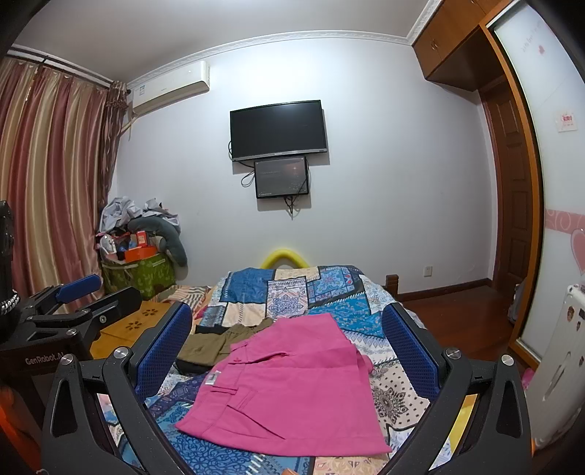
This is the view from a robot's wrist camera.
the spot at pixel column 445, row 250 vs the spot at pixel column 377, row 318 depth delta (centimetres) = 103
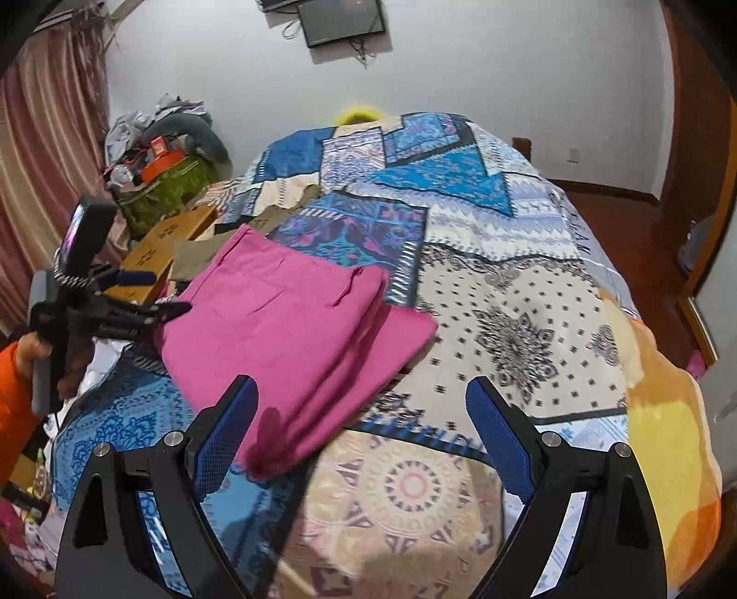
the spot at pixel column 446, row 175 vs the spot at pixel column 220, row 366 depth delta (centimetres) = 27
